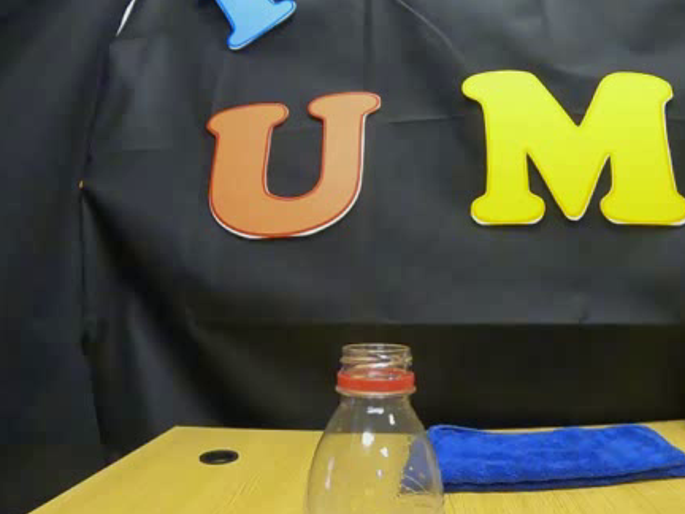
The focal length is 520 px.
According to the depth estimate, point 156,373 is 0.797 m from the camera.
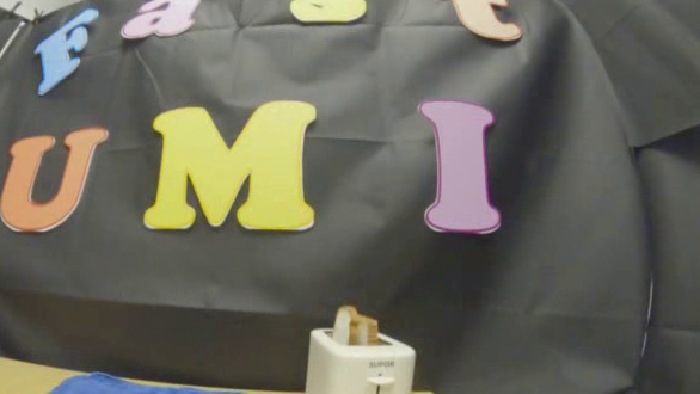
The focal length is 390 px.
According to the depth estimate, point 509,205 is 0.707 m from the camera.
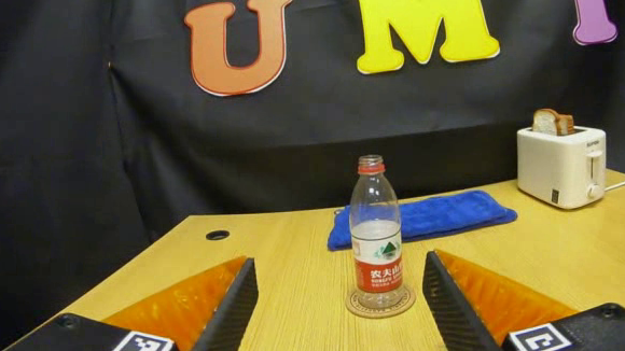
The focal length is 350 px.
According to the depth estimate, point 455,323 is 0.106 m from the camera.
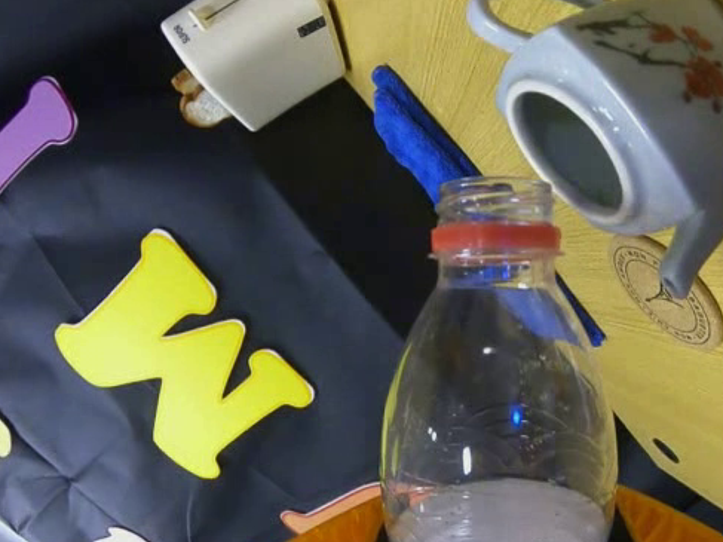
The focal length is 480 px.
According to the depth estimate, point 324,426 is 0.664 m from the camera.
